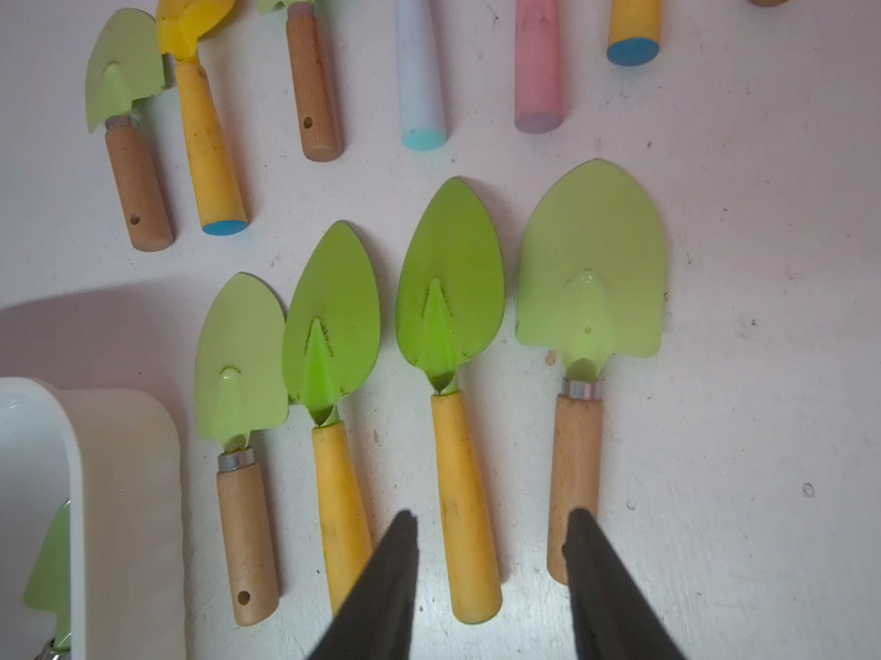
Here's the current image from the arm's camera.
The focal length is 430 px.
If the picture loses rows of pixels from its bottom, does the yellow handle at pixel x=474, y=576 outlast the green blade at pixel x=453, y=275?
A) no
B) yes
A) no
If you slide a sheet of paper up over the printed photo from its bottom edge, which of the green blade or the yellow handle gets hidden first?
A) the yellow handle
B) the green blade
A) the yellow handle
